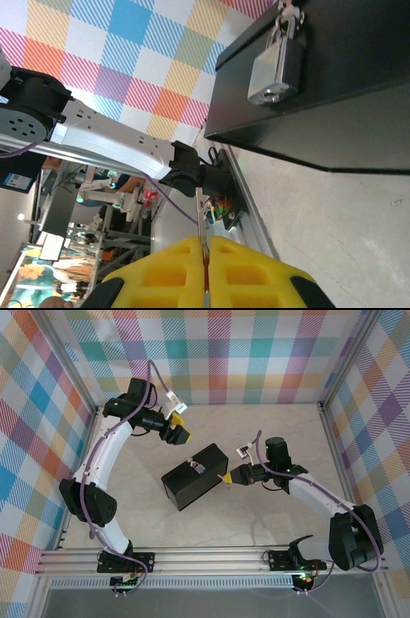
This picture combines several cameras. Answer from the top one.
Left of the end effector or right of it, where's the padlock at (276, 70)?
Right

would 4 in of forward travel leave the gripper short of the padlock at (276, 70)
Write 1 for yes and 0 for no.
0

